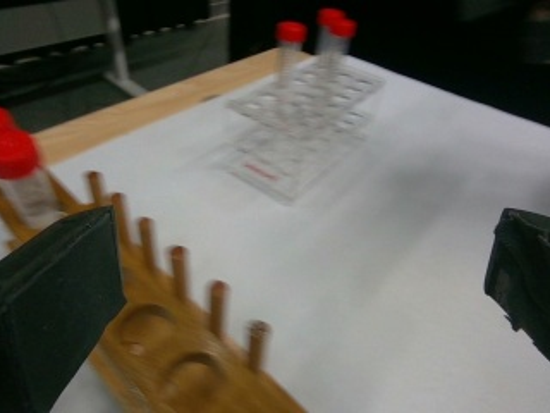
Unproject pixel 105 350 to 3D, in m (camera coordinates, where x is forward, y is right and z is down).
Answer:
(0.143, -0.066, 0.056)

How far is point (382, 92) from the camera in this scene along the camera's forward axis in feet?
1.762

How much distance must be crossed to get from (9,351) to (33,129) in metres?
1.689

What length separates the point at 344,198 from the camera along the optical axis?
1.163 ft

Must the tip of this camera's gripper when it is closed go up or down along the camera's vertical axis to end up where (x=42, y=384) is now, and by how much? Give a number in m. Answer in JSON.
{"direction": "down", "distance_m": 0.022}

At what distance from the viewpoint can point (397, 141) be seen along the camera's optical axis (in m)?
0.438

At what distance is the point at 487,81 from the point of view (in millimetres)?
885

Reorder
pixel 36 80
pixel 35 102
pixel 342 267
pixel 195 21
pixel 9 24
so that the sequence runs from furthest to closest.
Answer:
1. pixel 195 21
2. pixel 36 80
3. pixel 35 102
4. pixel 9 24
5. pixel 342 267

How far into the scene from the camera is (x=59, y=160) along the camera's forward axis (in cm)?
38.9

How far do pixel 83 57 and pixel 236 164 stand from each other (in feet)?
6.579

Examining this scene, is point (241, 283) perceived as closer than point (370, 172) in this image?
Yes

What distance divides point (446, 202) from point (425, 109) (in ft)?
0.644

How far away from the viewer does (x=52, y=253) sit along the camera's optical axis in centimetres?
6.4

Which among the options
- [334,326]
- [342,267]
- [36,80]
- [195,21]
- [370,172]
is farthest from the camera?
[195,21]

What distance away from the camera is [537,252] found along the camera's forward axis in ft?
0.237

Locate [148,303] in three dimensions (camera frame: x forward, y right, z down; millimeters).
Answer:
(157, -53, 41)

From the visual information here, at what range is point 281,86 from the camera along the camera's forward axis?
351mm

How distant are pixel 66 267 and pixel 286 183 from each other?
280 mm

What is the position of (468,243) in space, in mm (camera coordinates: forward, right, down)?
(324, 167, 32)

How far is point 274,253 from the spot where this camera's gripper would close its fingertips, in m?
0.186

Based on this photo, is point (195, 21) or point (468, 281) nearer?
point (468, 281)

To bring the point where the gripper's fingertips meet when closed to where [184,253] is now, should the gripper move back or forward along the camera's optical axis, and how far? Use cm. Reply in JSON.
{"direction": "forward", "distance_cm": 8.2}

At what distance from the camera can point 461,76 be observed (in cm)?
94.0

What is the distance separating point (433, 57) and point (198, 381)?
1.068 m

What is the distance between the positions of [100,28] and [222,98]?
4.853 feet

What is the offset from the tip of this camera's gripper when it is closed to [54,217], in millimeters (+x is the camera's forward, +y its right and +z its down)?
(70, -118, -2)

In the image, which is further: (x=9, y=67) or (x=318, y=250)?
(x=9, y=67)
